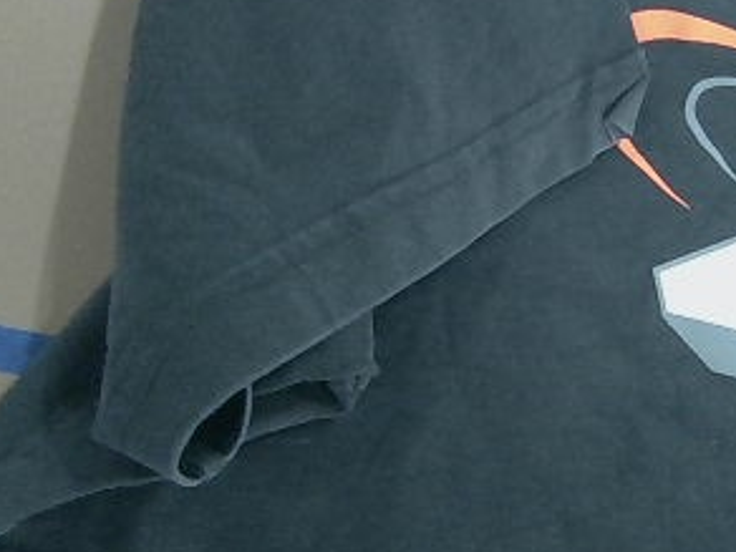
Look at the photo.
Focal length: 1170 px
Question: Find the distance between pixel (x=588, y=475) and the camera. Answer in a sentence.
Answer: Pixel (x=588, y=475) lies at roughly 0.308 meters from the camera.

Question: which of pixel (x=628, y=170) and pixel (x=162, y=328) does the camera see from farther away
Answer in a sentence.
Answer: Of pixel (x=628, y=170) and pixel (x=162, y=328), the more distant from the viewpoint is pixel (x=628, y=170).

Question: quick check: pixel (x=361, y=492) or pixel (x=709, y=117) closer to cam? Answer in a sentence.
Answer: From the camera's viewpoint, the closer of pixel (x=361, y=492) and pixel (x=709, y=117) is pixel (x=361, y=492).

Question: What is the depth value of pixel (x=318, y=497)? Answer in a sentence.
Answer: Looking through the camera, pixel (x=318, y=497) is about 0.287 meters away.

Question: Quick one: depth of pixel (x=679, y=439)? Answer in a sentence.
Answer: Relative to the camera, pixel (x=679, y=439) sits at a depth of 0.318 meters.

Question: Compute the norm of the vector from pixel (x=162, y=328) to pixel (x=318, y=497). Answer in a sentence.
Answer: The vector from pixel (x=162, y=328) to pixel (x=318, y=497) has a length of 0.062 meters.

